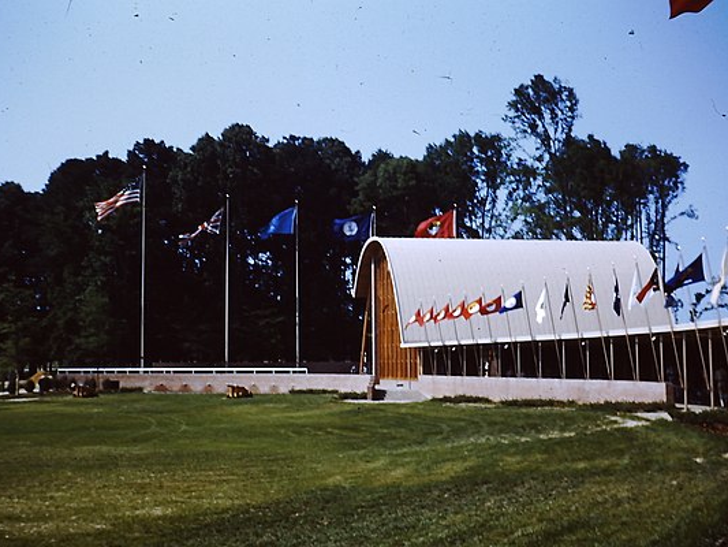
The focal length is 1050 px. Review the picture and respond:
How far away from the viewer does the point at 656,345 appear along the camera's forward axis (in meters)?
41.0

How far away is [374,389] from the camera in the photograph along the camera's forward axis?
49.0 metres

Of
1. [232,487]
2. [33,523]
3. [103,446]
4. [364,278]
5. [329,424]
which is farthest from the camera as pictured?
[364,278]

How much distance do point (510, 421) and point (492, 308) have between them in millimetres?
12420

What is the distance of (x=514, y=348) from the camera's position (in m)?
50.2

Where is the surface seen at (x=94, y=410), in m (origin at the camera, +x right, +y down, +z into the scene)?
(-11.23, 5.73, 44.08)

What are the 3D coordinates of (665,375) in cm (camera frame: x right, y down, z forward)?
(1117, 376, 3886)

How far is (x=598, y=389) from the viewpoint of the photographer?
3415 centimetres

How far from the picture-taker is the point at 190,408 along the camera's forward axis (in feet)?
148

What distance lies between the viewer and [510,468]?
59.9ft

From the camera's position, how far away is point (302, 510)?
14.4 meters

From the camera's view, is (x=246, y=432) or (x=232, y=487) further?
(x=246, y=432)

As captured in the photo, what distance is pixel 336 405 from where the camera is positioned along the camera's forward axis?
43701 millimetres

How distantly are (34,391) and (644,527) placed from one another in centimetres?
6157

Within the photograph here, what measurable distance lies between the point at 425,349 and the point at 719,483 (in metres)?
44.2

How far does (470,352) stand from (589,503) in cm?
4166

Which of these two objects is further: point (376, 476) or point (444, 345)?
point (444, 345)

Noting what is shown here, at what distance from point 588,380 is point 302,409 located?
12.1m

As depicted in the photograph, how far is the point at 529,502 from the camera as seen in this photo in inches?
540

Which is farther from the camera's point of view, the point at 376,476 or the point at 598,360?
the point at 598,360

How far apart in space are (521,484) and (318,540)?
468 cm

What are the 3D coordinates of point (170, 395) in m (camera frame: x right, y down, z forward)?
(-10.73, 6.76, 58.39)

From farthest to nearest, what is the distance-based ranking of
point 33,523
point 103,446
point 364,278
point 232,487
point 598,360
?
point 364,278, point 598,360, point 103,446, point 232,487, point 33,523
